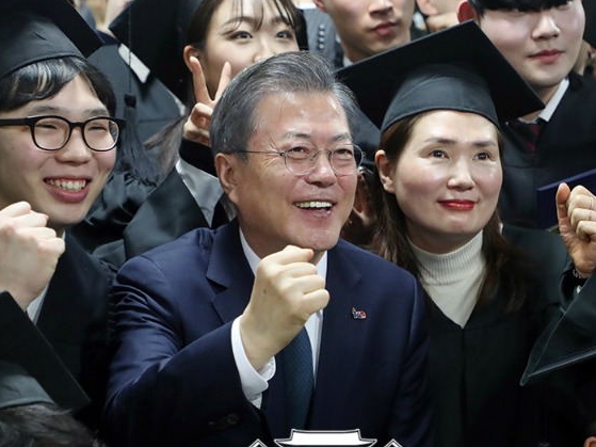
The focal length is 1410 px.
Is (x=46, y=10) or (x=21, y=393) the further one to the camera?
(x=46, y=10)

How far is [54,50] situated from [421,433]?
1178 millimetres

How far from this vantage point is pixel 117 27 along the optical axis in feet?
13.1

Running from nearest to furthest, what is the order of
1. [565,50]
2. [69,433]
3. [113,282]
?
[69,433] → [113,282] → [565,50]

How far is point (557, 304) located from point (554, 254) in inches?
6.1

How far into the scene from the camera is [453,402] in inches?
127

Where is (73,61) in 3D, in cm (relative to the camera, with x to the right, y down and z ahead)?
(-51, -36, 318)

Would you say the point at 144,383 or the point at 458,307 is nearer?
the point at 144,383

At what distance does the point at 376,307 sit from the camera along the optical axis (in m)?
2.98

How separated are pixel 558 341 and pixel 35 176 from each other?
46.5 inches

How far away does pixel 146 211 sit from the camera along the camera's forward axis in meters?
3.54

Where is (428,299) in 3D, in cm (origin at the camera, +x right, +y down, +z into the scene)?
(30, 17, 326)

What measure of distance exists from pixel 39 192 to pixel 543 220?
47.5 inches

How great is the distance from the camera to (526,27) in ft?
12.6

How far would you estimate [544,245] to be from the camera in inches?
132

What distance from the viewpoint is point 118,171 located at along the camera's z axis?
3.82m

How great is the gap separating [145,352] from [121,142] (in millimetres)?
1020

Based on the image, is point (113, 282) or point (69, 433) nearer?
point (69, 433)

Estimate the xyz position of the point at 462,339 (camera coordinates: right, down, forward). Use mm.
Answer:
(377, 267, 3234)

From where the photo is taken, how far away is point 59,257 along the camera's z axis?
9.72 feet

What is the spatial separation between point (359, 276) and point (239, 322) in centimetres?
45

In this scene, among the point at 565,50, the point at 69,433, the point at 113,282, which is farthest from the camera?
the point at 565,50

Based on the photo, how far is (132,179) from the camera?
3804 mm
